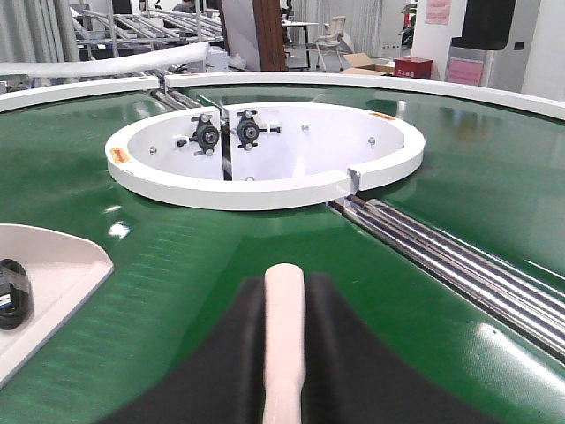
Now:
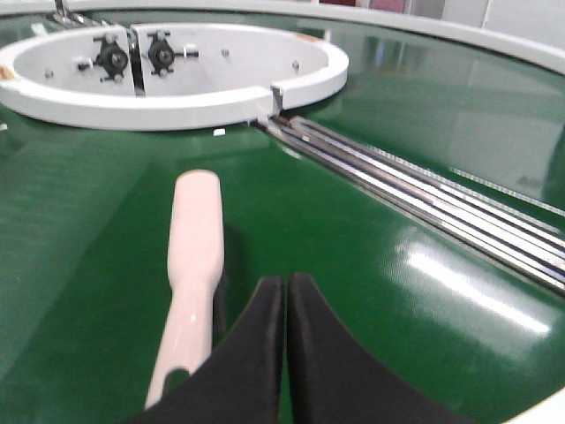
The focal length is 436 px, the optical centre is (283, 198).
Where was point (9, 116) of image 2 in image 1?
[122, 192]
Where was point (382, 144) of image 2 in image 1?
[458, 231]
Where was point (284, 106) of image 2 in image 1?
[361, 188]
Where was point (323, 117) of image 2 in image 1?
[398, 199]
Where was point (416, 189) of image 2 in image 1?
[492, 283]
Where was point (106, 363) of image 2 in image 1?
out of view
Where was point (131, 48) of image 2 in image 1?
[222, 124]
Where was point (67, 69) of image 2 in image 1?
[168, 145]
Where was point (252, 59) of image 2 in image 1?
[329, 133]
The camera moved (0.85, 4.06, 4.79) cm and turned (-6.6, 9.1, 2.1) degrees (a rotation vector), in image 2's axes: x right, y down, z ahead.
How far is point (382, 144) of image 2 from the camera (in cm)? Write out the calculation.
Match in image 1: (458, 231)
Lens distortion: small
Without the rotation = (458, 231) rotated by (6.6, -9.1, -2.1) degrees = (382, 175)
Shift in y = 175 - 144 = 31 px
Pixels from centre = 175 - 198 = -23 px
Depth = (focal length × move down - pixels from centre × move ahead) / shift = (436 × 4.06 - (-23) × 4.79) / 31 = (1770.16 - (-110.17)) / 31 = 1880.33 / 31 = 60.7 cm
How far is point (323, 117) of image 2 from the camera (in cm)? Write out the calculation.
Match in image 1: (398, 199)
Lens distortion: small
Without the rotation = (398, 199) rotated by (6.6, -9.1, -2.1) degrees = (326, 146)
Shift in y = 146 - 117 = 29 px
Pixels from centre = 146 - 198 = -52 px
Depth = (focal length × move down - pixels from centre × move ahead) / shift = (436 × 4.06 - (-52) × 4.79) / 29 = (1770.16 - (-249.08)) / 29 = 2019.24 / 29 = 69.6 cm
